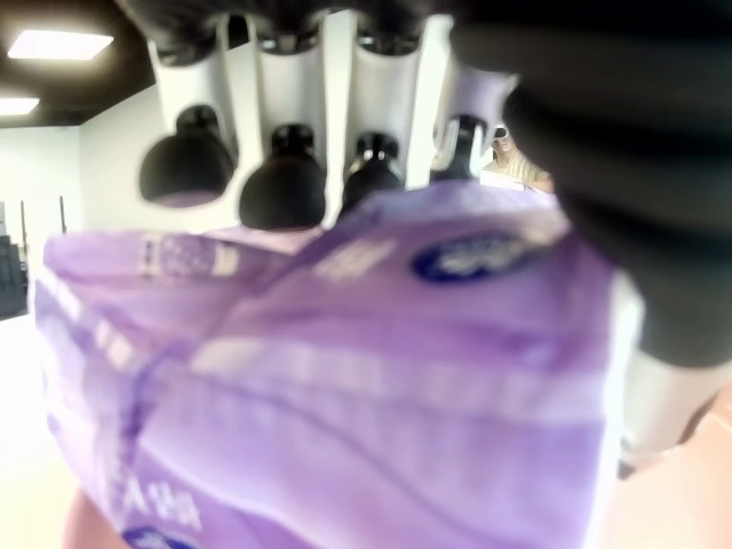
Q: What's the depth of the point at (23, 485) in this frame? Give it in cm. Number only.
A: 13.1
